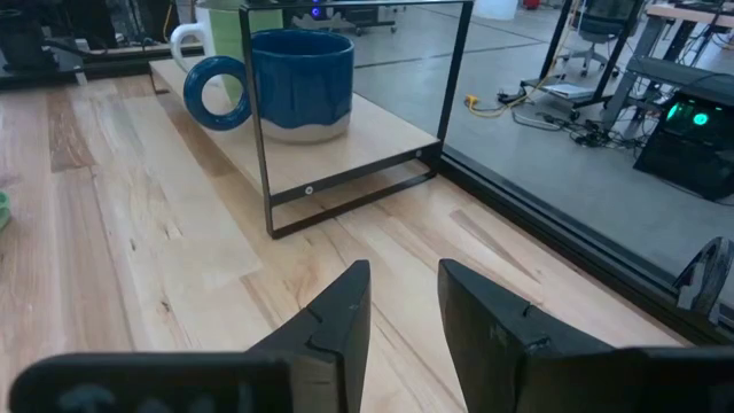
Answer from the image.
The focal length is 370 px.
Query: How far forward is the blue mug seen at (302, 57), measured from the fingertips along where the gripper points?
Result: ~10.0 in.
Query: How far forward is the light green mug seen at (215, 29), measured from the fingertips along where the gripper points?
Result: ~12.5 in.
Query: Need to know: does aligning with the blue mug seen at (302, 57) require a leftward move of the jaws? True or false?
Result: True.
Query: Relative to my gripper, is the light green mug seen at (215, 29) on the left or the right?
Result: Left.
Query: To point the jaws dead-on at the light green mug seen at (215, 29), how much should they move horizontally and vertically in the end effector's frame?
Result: 6.5 in to the left, 3.7 in up.
